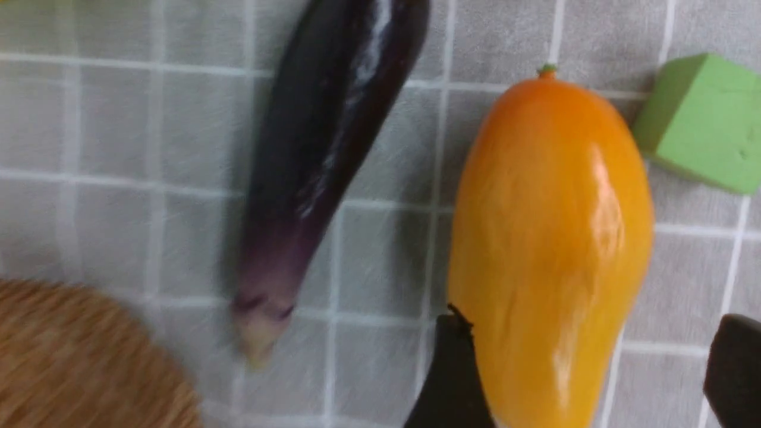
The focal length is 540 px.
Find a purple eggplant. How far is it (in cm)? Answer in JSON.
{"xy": [326, 149], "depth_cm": 17.4}
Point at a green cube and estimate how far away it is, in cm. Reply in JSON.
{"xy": [702, 119], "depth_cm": 15.8}
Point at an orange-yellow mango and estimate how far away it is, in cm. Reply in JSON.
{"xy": [553, 237], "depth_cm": 14.6}
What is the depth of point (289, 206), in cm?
17.9
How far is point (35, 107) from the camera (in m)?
0.211
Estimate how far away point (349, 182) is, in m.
0.186
